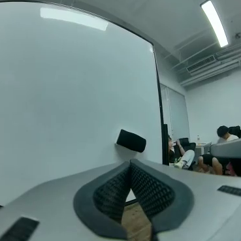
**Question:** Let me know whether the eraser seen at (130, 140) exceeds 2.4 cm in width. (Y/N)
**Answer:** Y

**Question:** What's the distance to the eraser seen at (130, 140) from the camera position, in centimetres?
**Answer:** Close to 31.6 cm.

